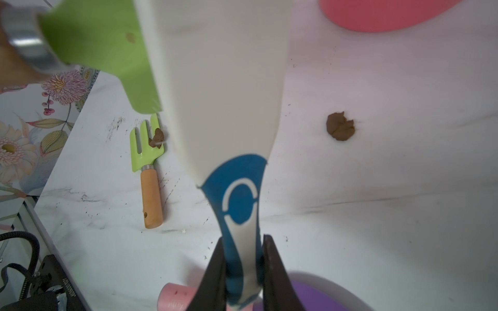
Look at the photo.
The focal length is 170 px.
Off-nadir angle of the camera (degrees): 25
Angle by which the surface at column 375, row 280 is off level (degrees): 0
